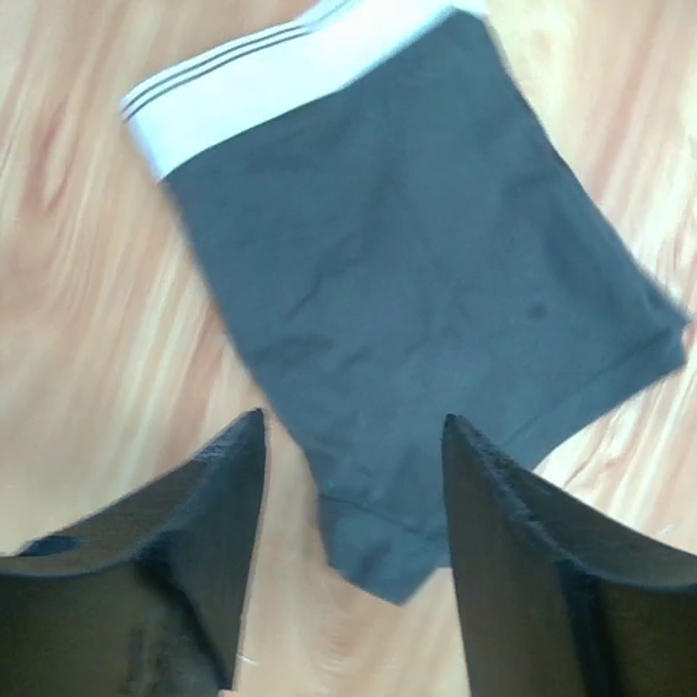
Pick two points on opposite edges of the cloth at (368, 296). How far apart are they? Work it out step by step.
True size ≈ 16.9 cm
Opposite edges: (242, 355), (587, 196)
Size in pixels = √((587 − 242)² + (355 − 196)²) = 380 px
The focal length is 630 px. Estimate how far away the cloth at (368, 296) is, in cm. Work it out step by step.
Depth = focal length × true size ÷ size in pixels = 630 × 16.9 ÷ 380 = 28.0 cm
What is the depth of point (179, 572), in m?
0.074
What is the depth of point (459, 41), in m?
0.278
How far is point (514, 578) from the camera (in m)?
0.082
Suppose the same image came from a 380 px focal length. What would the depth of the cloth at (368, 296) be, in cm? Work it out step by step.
Depth = focal length × true size ÷ size in pixels = 380 × 16.9 ÷ 380 = 16.9 cm
